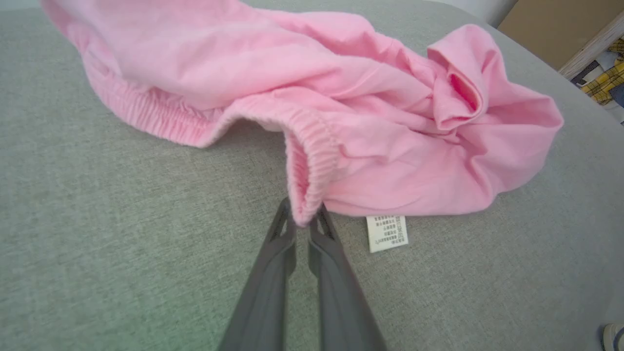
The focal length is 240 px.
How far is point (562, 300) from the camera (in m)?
0.143
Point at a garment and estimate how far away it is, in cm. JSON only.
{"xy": [370, 88], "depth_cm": 12.6}
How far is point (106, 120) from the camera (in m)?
0.133
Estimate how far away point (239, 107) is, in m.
0.108
